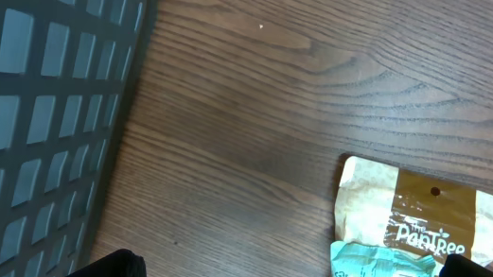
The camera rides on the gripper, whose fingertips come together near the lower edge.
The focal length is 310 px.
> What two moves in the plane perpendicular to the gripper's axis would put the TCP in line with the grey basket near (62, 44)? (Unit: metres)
Left: 0.111 metres / up: 0.057 metres.
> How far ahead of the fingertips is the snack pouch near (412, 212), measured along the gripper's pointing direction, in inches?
5.1 inches.
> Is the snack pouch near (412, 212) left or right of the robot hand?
Right.
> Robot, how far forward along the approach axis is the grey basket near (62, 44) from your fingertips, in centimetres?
8.9 centimetres.
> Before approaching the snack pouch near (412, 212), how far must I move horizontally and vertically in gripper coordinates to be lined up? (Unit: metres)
Right: 0.099 metres / down: 0.072 metres.
